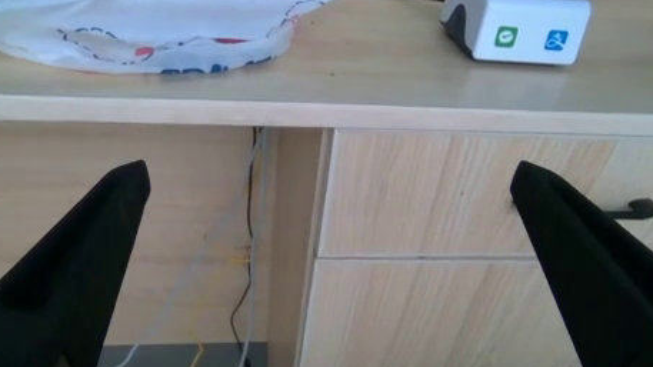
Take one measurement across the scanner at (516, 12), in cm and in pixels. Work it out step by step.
Real size: about 12.6 cm
Edge pixels: (444, 7), (589, 19)
Size in the image = sqrt((589 - 444)^2 + (19 - 7)^2) = 145 px
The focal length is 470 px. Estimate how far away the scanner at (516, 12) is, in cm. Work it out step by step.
Depth = focal length * real size / size in the image = 470 * 12.6 / 145 = 40.8 cm
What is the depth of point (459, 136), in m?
0.344
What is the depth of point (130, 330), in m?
1.171
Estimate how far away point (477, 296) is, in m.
0.471
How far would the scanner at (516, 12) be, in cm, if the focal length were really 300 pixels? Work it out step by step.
Depth = focal length * real size / size in the image = 300 * 12.6 / 145 = 26.1 cm
